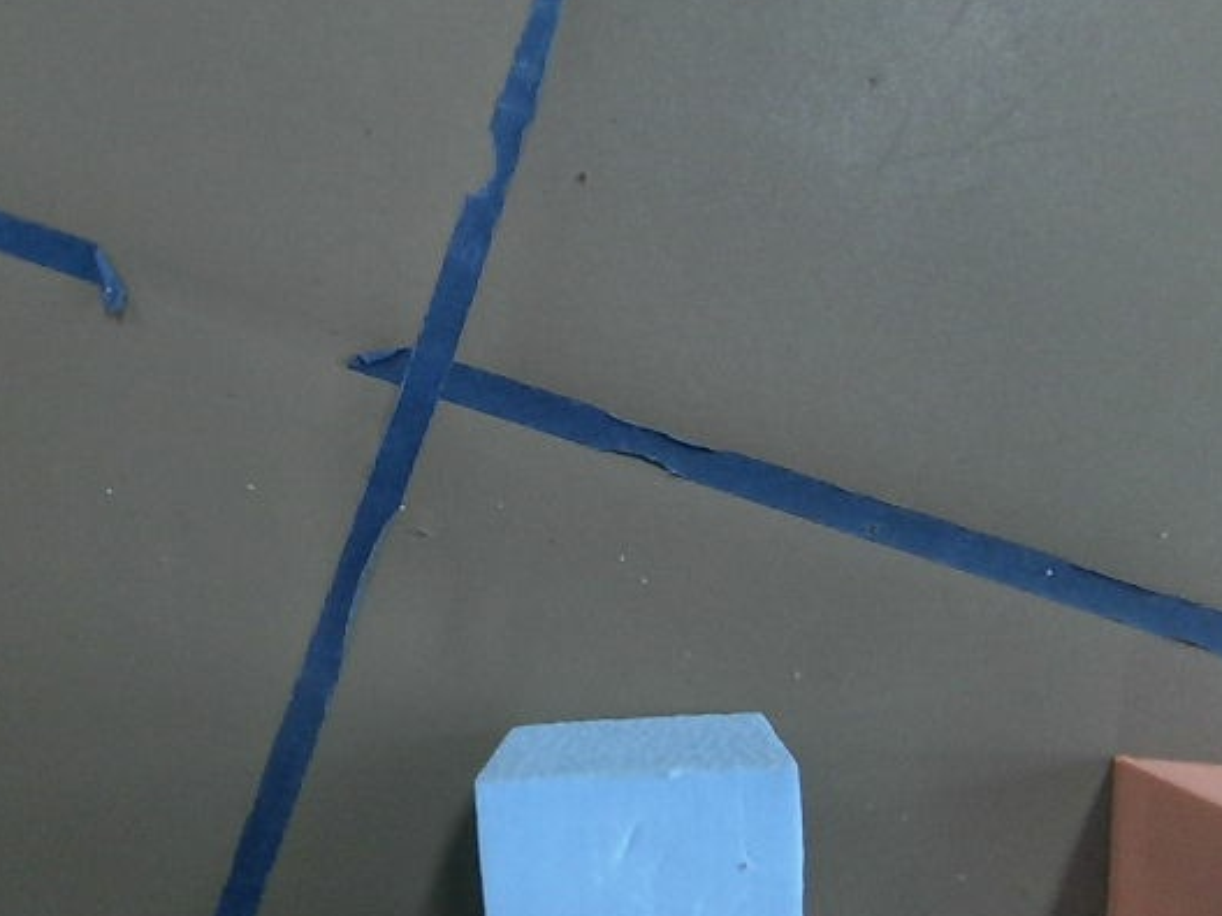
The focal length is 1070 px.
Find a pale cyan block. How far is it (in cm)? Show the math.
Pixel: (638, 835)
Endpoints: (485, 890), (800, 877)
Size in the image = √((800 - 485)² + (890 - 877)²) = 315 px
Physical size ≈ 5.6 cm
Distance from the camera = focal length × physical size / size in the image = 1070 × 5.6 / 315 = 19.0 cm
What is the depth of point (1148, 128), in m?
0.25
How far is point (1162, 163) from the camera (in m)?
0.25
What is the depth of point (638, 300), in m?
0.26
